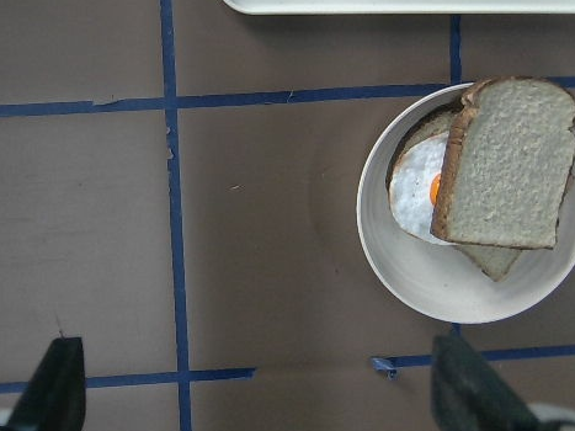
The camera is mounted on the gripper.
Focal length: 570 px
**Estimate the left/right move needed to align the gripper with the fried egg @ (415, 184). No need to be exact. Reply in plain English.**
For the fried egg @ (415, 184): 153mm right.

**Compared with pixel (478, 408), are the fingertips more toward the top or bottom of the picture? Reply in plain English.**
The fingertips are nearer the top of the picture than pixel (478, 408).

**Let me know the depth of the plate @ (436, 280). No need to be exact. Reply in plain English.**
493mm.

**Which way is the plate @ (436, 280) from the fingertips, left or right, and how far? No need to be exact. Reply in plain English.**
It comes to 181mm right.

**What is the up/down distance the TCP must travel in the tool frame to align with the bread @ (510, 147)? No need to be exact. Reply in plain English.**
Moving 24mm up aligns it.

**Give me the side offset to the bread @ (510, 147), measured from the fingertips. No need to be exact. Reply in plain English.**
About 221mm right.

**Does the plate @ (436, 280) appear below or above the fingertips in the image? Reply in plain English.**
The plate @ (436, 280) appears above the fingertips in the image.

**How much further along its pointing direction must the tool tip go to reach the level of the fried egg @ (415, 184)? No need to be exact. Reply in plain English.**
About 306mm, forward only.

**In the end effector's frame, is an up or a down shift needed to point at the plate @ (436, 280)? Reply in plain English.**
The gripper should go down.

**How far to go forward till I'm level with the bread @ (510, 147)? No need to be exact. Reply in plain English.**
Close to 292mm.

